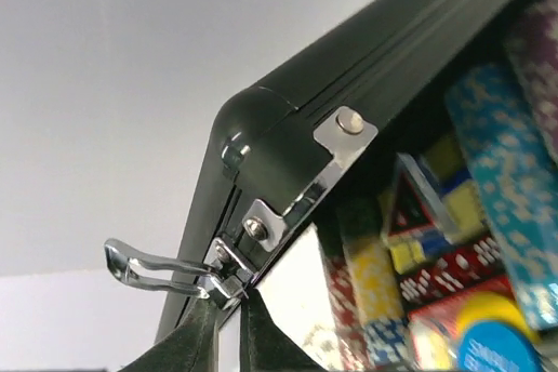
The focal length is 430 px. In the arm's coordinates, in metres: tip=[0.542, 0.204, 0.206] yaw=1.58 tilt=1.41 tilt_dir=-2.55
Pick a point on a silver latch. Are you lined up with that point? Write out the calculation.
Silver latch: at (223, 275)
Going straight down, the gripper lands at: (538, 292)
Gap right in the image ≈ 0.008 m (measured in the arm's xy plane; from this camera angle, the point appears left of the landing spot)
Gap up in the image ≈ 0.008 m
Image right, in the arm's axes = (cos(yaw), sin(yaw)) = (cos(1.58), sin(1.58)) = (-0.009, 1.000)
Image up, in the arm's axes = (-sin(yaw), cos(yaw)) = (-1.000, -0.009)
Move = gap right · image right + gap up · image up = 0.008 · (-0.009, 1.000) + 0.008 · (-1.000, -0.009) = (-0.008, 0.008) m
New position = tip + move = (0.542, 0.204) + (-0.008, 0.008) = (0.534, 0.212) m
Distance to move = √((-0.008)² + 0.008²) = 0.011 m
Lined up (within 0.02 m)? 0.011 < 0.02, so yes
